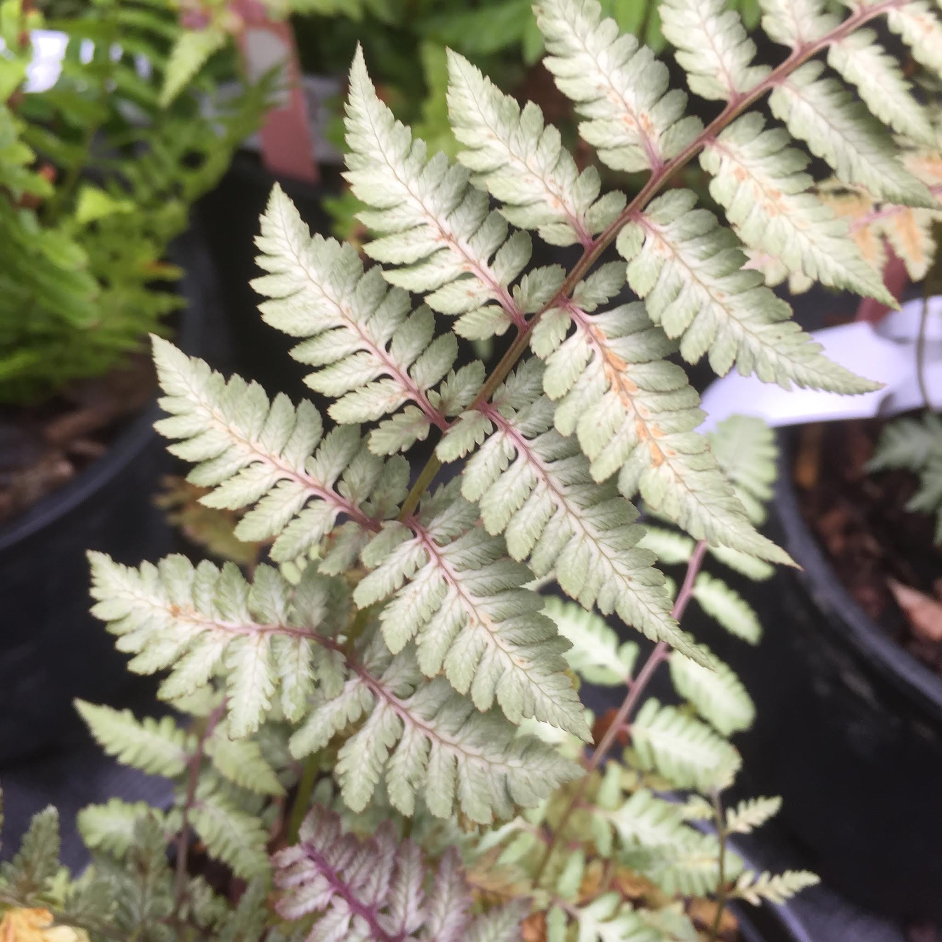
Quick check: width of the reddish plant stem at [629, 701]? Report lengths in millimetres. 3 mm
